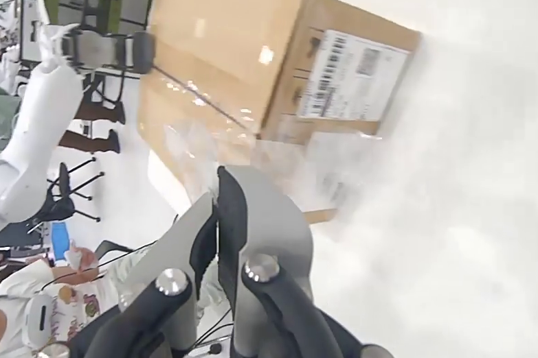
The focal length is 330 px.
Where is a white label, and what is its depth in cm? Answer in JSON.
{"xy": [349, 75], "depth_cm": 30.0}
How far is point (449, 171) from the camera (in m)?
0.308
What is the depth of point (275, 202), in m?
0.104
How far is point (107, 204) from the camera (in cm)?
333.2
